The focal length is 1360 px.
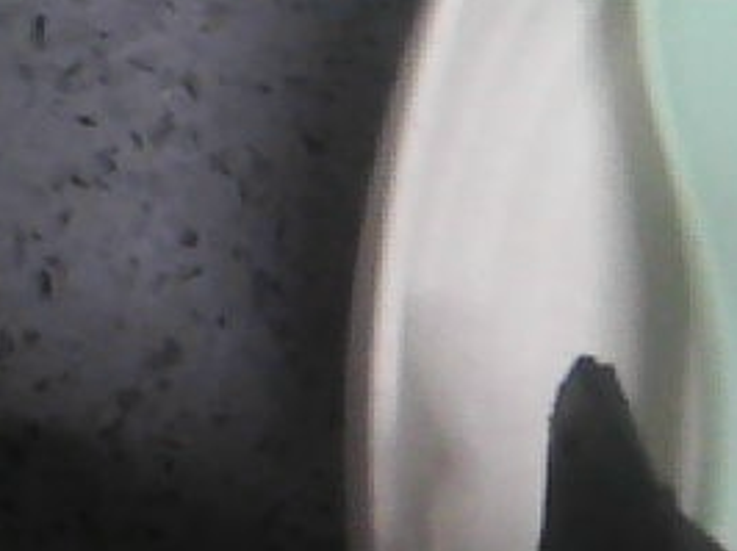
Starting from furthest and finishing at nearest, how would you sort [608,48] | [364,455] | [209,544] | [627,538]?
1. [608,48]
2. [209,544]
3. [364,455]
4. [627,538]

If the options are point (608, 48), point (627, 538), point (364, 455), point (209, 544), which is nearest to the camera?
point (627, 538)

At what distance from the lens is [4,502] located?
13.6 centimetres

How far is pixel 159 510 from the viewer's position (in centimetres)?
14.5

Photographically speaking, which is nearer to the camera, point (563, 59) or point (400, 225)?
point (400, 225)

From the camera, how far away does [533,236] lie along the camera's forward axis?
0.167 meters

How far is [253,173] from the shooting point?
0.155m

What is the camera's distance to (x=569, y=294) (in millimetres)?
170

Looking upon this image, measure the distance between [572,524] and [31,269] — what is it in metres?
0.062

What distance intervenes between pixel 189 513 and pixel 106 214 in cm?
3.4

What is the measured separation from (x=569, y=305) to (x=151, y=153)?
5.6cm

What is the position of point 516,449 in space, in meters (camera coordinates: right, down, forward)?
(0.018, 0.021, 0.164)

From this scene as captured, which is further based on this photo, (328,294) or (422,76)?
(328,294)

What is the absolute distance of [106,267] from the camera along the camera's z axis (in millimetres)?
144

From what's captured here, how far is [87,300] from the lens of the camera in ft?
0.469

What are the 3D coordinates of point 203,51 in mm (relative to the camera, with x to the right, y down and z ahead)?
(-19, -25, 152)

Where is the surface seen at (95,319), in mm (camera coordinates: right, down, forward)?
(-29, 5, 143)

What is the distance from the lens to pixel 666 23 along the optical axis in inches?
6.53

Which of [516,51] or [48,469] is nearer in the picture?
[48,469]

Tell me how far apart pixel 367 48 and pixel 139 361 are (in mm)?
48

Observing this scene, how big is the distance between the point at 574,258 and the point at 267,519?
5.1 centimetres

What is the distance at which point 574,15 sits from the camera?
0.167 metres
